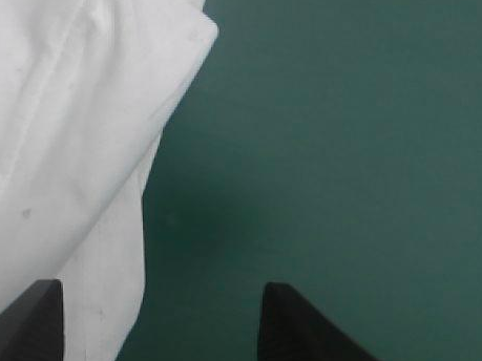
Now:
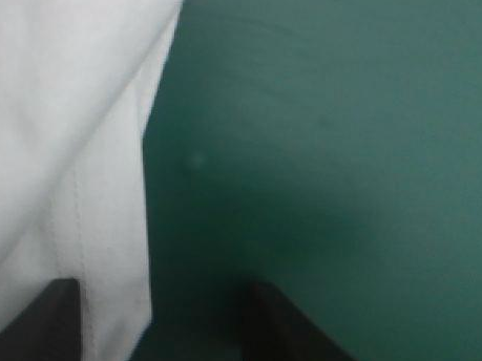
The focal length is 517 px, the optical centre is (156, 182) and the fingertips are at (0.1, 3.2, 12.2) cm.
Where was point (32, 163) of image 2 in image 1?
[80, 214]
